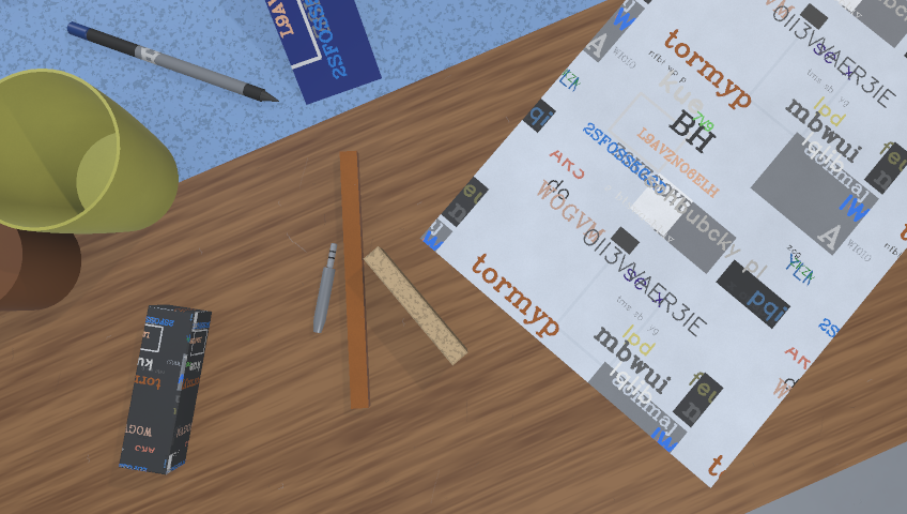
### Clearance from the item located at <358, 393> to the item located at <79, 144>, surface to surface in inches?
3.6 in

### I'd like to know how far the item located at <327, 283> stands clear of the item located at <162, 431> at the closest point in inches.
2.3 in

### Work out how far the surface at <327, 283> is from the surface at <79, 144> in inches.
6.2 in

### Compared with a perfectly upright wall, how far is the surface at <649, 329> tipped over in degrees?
90 deg

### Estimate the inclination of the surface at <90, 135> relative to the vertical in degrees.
8 deg

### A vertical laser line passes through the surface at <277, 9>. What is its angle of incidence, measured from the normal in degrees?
21 deg

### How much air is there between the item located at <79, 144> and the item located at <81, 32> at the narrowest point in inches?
1.5 in

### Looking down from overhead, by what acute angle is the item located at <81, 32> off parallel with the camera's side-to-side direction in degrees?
20 deg

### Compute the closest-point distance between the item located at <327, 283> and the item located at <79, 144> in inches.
3.6 in

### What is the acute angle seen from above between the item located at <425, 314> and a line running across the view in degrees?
50 deg

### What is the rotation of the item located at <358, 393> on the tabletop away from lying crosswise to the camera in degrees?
87 deg

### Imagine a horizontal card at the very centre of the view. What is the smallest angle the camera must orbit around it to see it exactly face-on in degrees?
4 deg

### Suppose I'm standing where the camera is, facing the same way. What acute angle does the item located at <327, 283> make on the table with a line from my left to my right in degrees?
80 deg

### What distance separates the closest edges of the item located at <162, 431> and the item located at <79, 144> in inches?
1.7 in

